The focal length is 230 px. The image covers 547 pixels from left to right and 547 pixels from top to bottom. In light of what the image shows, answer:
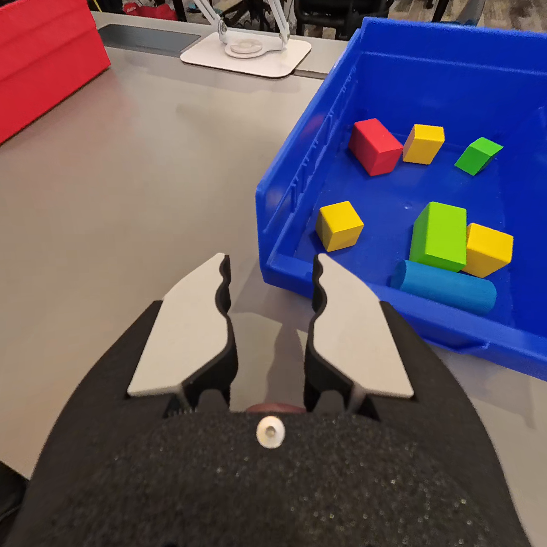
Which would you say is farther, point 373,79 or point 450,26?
point 373,79

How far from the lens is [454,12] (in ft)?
8.339

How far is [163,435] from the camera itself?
4.9 cm

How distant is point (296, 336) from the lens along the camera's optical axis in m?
0.183

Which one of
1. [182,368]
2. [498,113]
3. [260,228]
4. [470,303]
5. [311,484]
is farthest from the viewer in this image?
[498,113]

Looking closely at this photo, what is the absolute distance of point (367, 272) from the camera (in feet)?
0.682

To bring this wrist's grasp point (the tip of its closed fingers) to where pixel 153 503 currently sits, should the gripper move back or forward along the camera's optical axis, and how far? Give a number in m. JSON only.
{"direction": "back", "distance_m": 0.104}

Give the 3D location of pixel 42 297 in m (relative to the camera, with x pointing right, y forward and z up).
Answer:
(-0.205, 0.204, -0.022)

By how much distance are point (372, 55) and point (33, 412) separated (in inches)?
17.79

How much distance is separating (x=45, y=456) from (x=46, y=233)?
28.0 cm

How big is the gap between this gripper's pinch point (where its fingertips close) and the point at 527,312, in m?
0.199

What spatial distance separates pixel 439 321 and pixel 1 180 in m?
0.478

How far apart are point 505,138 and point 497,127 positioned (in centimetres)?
1.8

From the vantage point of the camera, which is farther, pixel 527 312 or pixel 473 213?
pixel 473 213

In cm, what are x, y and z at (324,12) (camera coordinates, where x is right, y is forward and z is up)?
(28.4, 126.8, 144.3)

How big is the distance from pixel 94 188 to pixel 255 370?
283 mm

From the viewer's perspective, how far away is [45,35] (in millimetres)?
325

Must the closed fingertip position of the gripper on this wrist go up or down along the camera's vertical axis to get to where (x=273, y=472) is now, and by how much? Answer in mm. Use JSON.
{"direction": "down", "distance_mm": 47}

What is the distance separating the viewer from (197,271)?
10.7cm

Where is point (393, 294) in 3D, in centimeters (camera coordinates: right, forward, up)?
(7.5, 14.4, -1.3)

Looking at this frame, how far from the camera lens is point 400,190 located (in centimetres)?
25.7

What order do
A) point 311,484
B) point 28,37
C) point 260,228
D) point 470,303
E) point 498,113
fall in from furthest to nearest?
point 28,37 → point 498,113 → point 470,303 → point 260,228 → point 311,484

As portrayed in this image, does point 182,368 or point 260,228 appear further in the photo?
point 260,228

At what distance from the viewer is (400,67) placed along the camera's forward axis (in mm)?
257

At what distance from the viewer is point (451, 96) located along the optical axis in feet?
0.849

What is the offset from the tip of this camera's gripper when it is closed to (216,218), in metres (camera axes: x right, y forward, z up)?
(-0.060, 0.103, 0.049)

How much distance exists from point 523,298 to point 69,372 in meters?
0.356
